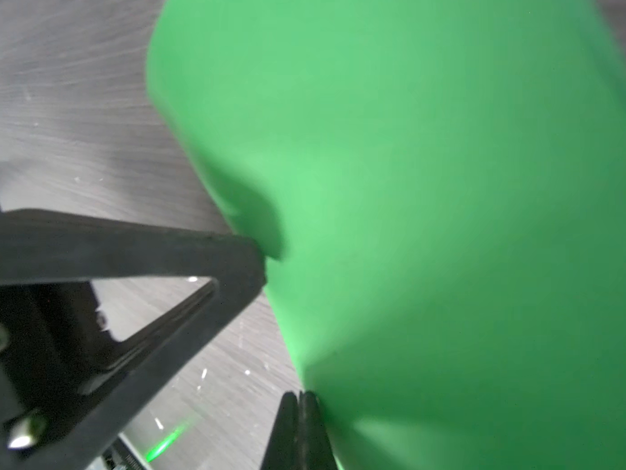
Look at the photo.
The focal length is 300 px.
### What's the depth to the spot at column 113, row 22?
0.112 metres

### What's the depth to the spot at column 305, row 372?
0.106 metres

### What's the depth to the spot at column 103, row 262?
0.069 metres

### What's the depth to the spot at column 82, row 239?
0.066 metres

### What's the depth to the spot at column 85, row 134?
0.156 metres

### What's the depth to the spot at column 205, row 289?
0.089 metres

